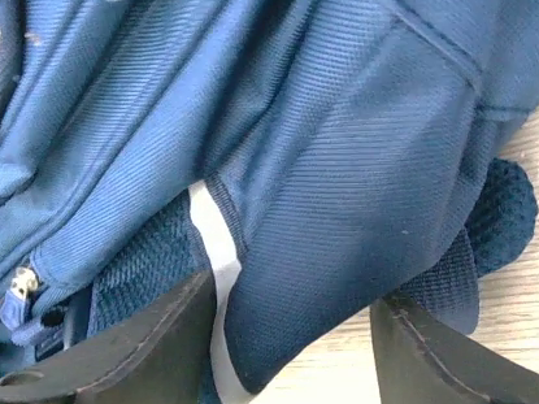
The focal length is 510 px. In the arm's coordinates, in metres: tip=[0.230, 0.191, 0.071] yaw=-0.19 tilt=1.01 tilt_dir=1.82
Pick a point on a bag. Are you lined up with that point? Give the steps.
Bag: at (268, 104)
Where the gripper would land if lowered straight down: (288, 292)
Offset right in the picture ≈ 0.012 m, ignoring height (the point only appears left of the landing spot because of the viewpoint)
Offset up in the picture ≈ 0.047 m
Picture right, in the arm's axes = (cos(yaw), sin(yaw)) = (cos(-0.19), sin(-0.19)) = (0.982, -0.189)
Picture up, in the arm's axes = (-sin(yaw), cos(yaw)) = (0.189, 0.982)
Move = offset right * picture right + offset up * picture up = 0.012 * (0.982, -0.189) + 0.047 * (0.189, 0.982) = (0.021, 0.044) m
Target = tip + move = (0.230, 0.191) + (0.021, 0.044) = (0.251, 0.235) m
Distance to move = sqrt(0.021^2 + 0.044^2) = 0.049 m
Lined up (within 0.02 m)? 0.049 >= 0.02, so no
